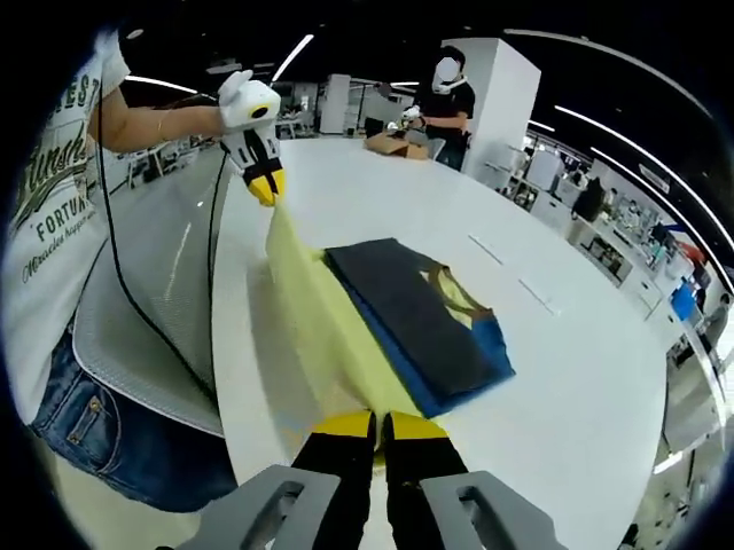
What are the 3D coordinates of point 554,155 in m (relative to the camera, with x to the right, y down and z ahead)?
(1.676, -1.352, 1.536)

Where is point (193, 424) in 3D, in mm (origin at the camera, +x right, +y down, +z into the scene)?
(-175, 121, 158)

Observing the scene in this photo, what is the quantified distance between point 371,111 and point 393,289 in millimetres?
6284

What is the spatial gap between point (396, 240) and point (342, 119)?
6.36 meters

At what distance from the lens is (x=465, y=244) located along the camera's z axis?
0.53m

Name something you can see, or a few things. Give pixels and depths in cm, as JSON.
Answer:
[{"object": "cardboard box", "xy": [392, 141], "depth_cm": 119.5}, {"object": "dark grey panel", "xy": [414, 311], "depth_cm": 33.7}]

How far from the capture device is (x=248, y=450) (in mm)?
174

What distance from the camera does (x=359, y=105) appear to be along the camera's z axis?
4595mm

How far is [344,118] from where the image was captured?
494.3 cm

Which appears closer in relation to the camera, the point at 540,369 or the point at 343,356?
the point at 343,356

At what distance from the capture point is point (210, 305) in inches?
11.76

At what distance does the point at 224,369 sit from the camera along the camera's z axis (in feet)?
0.76

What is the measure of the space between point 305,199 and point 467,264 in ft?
1.41

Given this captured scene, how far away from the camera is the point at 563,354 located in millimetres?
325

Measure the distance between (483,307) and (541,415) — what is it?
0.20 metres

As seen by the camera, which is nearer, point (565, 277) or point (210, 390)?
point (210, 390)

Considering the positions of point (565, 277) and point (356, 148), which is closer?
point (565, 277)

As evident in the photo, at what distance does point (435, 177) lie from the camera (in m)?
0.99
